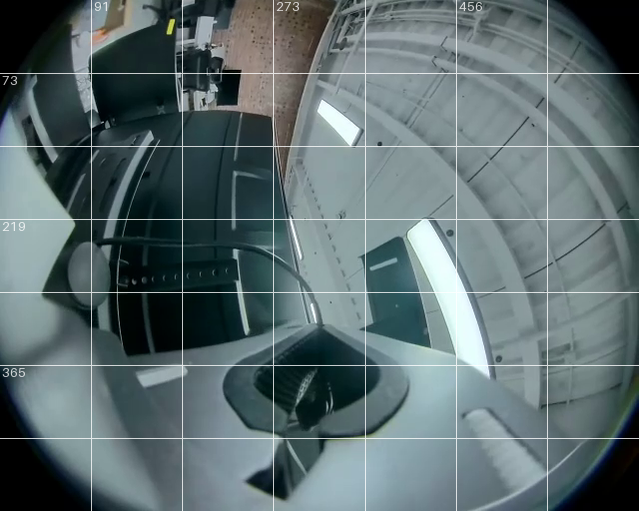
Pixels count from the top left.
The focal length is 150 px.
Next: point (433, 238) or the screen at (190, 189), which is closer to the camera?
The screen at (190, 189) is closest.
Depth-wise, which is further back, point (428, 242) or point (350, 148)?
Point (350, 148) is further.
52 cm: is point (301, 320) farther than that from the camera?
No.
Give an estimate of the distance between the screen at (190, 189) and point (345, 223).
Around 200.3 cm, point to point.
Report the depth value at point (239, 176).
Point (239, 176) sits about 24.5 cm away.
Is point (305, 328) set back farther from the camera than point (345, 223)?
No.
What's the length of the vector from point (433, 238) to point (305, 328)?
Approximately 83.5 cm.
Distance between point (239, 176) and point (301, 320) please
I get 28.4 cm.
